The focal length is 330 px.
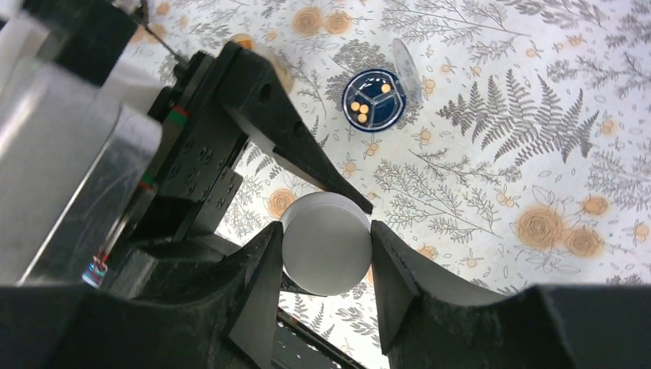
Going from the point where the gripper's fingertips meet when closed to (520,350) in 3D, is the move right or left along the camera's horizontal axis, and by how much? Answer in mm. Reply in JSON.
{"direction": "right", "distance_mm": 24}

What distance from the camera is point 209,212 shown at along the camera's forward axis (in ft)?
0.574

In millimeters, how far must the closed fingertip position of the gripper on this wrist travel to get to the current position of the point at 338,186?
35

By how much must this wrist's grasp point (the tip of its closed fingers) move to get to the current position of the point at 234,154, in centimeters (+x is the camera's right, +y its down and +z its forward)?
(-4.8, -3.6, 2.2)

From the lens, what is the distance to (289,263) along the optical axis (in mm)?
138

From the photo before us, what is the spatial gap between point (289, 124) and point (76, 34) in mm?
91

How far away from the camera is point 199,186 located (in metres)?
0.146

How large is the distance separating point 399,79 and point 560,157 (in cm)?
18.8

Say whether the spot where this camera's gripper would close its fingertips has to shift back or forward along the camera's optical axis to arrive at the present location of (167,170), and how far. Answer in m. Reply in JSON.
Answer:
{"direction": "back", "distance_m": 0.035}

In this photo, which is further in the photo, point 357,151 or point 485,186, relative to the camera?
point 357,151

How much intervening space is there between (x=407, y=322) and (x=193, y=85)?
0.105m

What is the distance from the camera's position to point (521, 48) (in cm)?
35.9

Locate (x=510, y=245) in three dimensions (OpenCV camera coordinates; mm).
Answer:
(193, 61, 351)

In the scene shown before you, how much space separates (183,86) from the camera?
12.0 cm

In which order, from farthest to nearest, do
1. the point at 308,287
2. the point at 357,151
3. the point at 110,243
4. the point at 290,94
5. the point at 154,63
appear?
the point at 154,63 → the point at 290,94 → the point at 357,151 → the point at 308,287 → the point at 110,243

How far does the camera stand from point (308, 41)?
425 mm

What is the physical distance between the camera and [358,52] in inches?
16.01

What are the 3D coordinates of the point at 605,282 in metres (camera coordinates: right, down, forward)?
(0.275, 0.094, 0.326)

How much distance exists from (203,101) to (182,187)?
0.121 feet

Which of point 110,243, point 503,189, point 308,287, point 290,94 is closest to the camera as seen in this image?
point 110,243

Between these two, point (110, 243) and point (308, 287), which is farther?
point (308, 287)

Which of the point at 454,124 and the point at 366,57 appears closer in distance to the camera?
the point at 454,124

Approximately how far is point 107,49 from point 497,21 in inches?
16.22

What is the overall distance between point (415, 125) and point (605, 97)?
19.0cm

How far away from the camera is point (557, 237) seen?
1.114 feet

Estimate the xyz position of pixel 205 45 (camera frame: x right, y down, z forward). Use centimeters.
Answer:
(-17.4, -20.1, 46.7)

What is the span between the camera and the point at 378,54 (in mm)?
400
